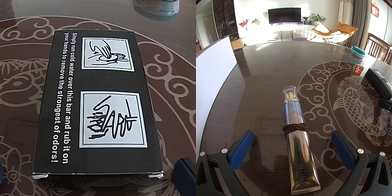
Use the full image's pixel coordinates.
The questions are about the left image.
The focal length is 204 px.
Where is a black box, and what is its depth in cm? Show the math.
Position in the image: (96, 102)
Edges: (41, 104), (151, 103)
Apparent size = √((151 − 41)² + (104 − 103)²) = 110 px
Physical size ≈ 5.6 cm
Depth = focal length × physical size ÷ apparent size = 204 × 5.6 ÷ 110 = 10.4 cm
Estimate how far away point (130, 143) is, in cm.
8.8
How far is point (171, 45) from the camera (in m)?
0.18
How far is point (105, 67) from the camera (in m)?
0.12
